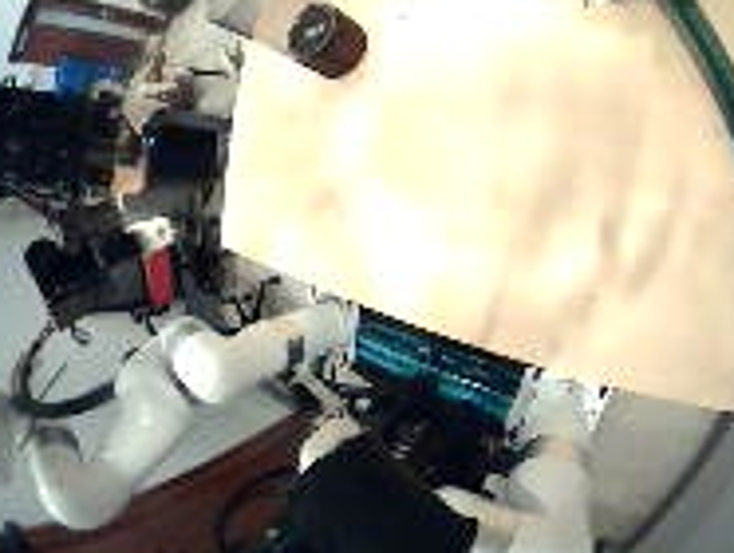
**Question:** How far does the camera sit from the spot at pixel (554, 310)?
**Answer:** about 0.349 m

**Question:** What's the range from the camera to the spot at pixel (459, 290)?
**Answer:** about 0.420 m

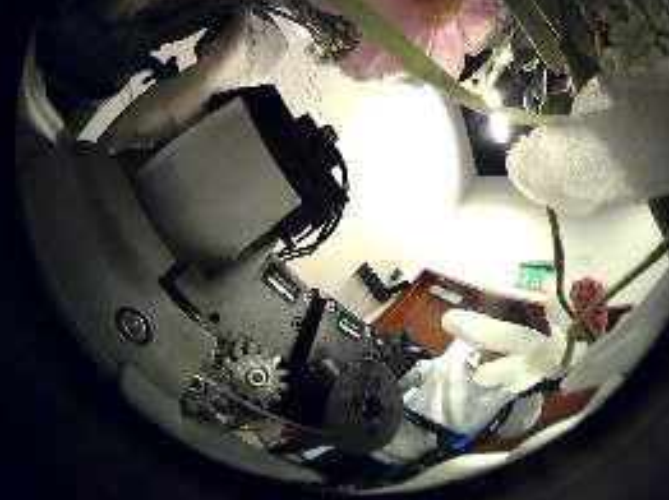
**Question:** How far does the camera sit from the spot at pixel (356, 128)?
**Answer:** about 1.138 m

**Question:** What's the range from the camera to the spot at pixel (468, 207)?
**Answer:** about 1.875 m

